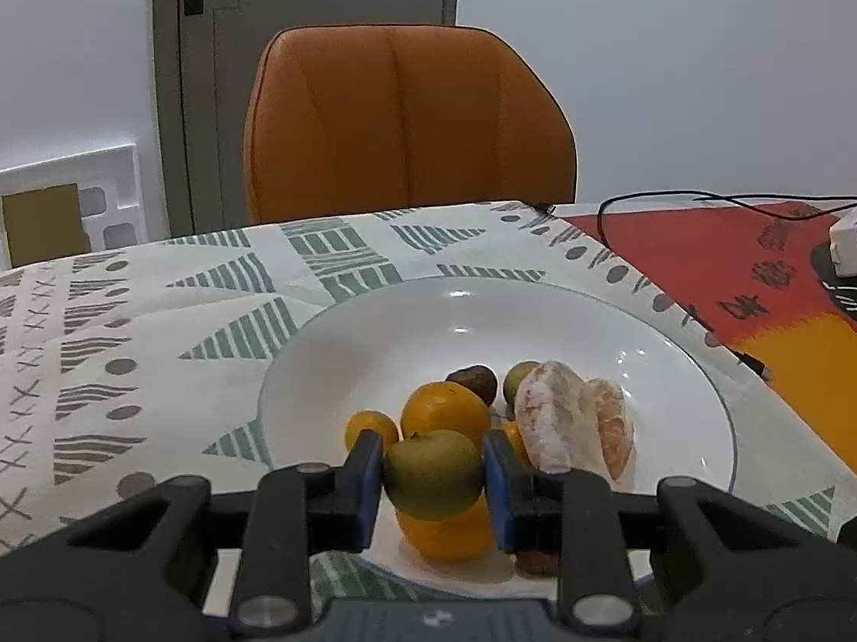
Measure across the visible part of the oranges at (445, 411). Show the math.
True size ≈ 3.6 cm
Edge pixels: (404, 406), (490, 417)
Size in the image = √((490 - 404)² + (417 - 406)²) = 87 px
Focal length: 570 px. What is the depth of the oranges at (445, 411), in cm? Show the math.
Distance from the camera = focal length · true size / size in the image = 570 · 3.6 / 87 = 23.6 cm
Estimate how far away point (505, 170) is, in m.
0.80
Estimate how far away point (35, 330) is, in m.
0.31
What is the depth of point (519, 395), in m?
0.23
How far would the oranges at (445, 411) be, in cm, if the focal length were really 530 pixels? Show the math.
Distance from the camera = focal length · true size / size in the image = 530 · 3.6 / 87 = 21.9 cm
